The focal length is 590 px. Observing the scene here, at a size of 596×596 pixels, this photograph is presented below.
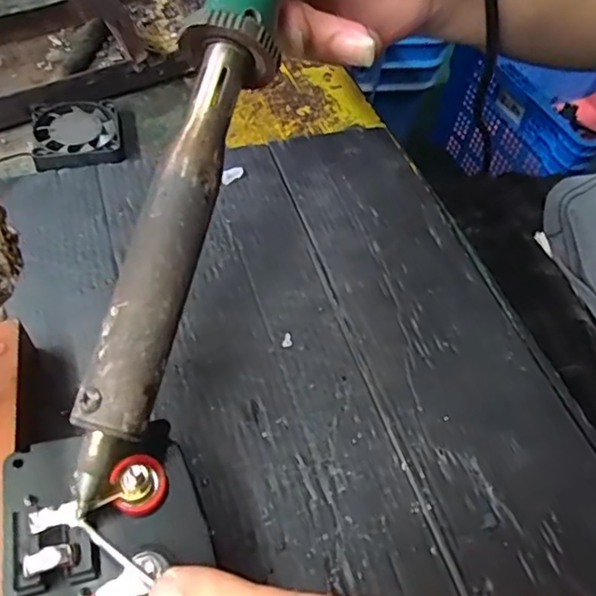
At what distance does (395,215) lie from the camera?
0.270 metres

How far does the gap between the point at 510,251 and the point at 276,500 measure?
0.264 meters

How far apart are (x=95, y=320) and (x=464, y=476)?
0.481 feet

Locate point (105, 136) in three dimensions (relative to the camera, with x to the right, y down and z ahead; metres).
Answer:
(-0.092, -0.078, 0.274)

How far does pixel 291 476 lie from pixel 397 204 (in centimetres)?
13.6

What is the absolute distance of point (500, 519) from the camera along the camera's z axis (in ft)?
0.657

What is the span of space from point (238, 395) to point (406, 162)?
0.491 ft

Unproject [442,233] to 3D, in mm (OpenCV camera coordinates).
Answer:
(65, -30, 267)

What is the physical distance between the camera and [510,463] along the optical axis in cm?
21.0

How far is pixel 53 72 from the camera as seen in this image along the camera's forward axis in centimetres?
30.6

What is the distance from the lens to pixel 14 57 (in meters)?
0.314

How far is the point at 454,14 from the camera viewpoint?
0.275 meters

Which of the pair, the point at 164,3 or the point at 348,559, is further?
the point at 164,3

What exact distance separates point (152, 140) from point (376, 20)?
0.407ft

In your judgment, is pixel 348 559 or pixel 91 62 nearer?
pixel 348 559

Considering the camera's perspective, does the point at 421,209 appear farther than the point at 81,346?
Yes

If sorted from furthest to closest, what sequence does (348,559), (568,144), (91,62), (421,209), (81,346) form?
(568,144) > (91,62) > (421,209) > (81,346) > (348,559)

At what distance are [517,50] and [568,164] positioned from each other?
0.801 metres

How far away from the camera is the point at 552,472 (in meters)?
0.211

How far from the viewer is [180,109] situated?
30.6 centimetres

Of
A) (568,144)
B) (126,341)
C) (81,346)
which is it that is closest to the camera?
(126,341)

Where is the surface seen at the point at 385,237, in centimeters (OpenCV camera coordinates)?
(3.9, -2.8, 26.2)

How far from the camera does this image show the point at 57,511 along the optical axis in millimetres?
158
